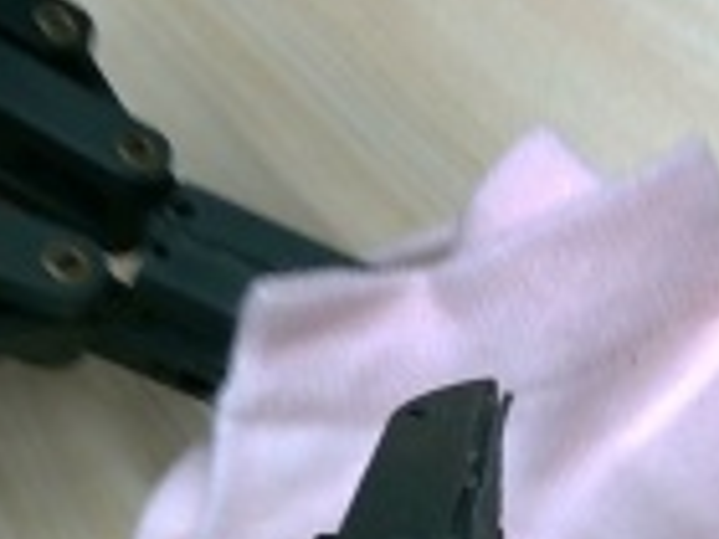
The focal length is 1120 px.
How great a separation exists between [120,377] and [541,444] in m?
0.091

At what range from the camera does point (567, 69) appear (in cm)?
20.9

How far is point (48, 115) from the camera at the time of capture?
0.158 m

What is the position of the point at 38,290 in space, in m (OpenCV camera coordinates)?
(-0.037, 0.003, 0.145)

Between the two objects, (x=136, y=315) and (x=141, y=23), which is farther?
(x=141, y=23)

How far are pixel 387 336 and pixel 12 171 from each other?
0.058 m

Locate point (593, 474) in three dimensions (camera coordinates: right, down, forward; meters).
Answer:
(0.029, 0.026, 0.136)

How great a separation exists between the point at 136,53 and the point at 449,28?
0.069 meters

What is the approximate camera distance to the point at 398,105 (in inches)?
8.59

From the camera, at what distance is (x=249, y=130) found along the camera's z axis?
0.228m

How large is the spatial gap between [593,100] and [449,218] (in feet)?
0.113

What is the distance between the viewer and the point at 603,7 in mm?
214

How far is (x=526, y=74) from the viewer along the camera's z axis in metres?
0.212

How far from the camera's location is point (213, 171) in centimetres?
22.5

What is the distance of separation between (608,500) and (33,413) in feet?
0.367

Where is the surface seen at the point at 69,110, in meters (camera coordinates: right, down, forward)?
(-0.037, -0.020, 0.159)

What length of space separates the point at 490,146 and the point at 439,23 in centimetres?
3.5

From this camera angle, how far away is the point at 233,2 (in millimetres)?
251

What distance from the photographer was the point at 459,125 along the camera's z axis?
0.210 meters
